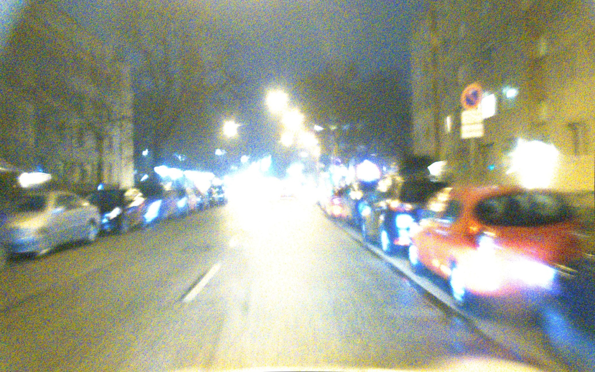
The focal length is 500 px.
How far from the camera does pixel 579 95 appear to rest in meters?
18.4

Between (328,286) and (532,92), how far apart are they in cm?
1899

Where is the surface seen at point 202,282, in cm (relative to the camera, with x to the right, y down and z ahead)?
(-156, 148, 783)

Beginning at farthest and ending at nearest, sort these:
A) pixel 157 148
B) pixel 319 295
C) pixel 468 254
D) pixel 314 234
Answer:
pixel 157 148 → pixel 314 234 → pixel 319 295 → pixel 468 254

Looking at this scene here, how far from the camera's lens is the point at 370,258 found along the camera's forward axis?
10.6 metres

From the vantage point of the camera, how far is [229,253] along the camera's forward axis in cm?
1089

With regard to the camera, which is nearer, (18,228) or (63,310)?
(63,310)

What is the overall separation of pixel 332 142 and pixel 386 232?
2257cm

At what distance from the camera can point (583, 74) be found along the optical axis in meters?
18.9

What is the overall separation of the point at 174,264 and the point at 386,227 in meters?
4.55

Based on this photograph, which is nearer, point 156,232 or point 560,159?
point 156,232

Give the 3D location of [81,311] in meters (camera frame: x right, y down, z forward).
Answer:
(-2.67, 1.47, 6.03)

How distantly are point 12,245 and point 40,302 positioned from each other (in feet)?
14.0

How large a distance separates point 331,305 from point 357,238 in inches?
310

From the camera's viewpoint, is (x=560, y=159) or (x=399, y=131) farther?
(x=399, y=131)

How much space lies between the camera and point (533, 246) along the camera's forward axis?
16.7 ft

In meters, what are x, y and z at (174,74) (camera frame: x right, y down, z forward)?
(-9.93, -8.05, 38.98)

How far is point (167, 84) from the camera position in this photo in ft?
122

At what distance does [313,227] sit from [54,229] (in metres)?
9.04

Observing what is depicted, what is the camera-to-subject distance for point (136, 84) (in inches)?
1018

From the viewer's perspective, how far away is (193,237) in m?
14.0

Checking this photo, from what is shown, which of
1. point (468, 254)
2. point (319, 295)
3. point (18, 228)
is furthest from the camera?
point (18, 228)

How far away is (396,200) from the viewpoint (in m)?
10.4
